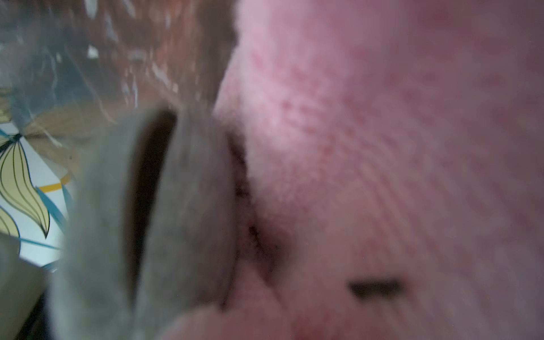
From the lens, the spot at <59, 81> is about 15.2 centimeters away.
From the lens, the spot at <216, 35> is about 6.4 centimeters away.
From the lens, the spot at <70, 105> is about 16.4 centimeters away.
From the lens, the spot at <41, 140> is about 30.8 centimeters away.
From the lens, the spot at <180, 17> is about 6.7 centimeters away.
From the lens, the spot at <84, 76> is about 12.6 centimeters away.
